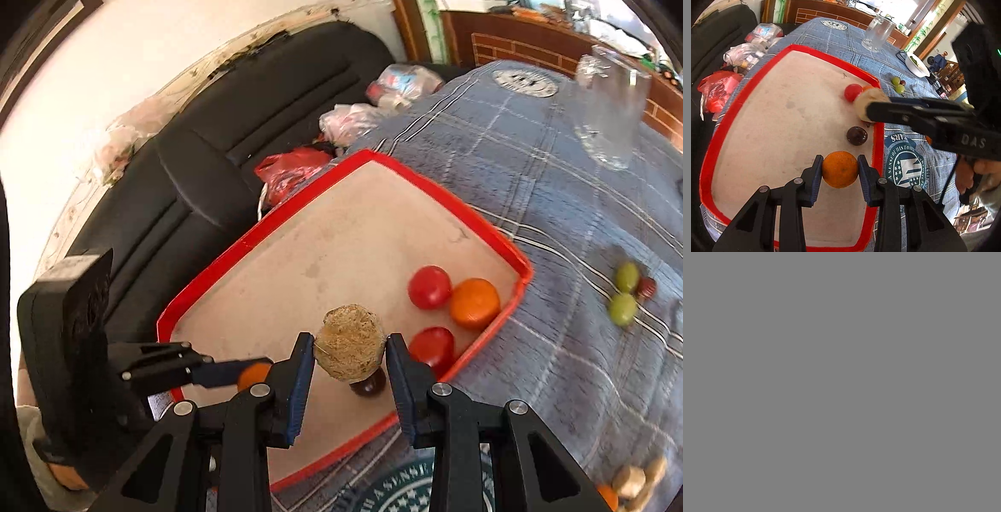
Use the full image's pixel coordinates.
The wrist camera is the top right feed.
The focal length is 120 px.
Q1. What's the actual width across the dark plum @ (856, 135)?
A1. 2.8 centimetres

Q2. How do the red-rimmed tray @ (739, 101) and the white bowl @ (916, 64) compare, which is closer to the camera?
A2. the red-rimmed tray

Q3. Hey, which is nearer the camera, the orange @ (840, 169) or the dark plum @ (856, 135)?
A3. the orange

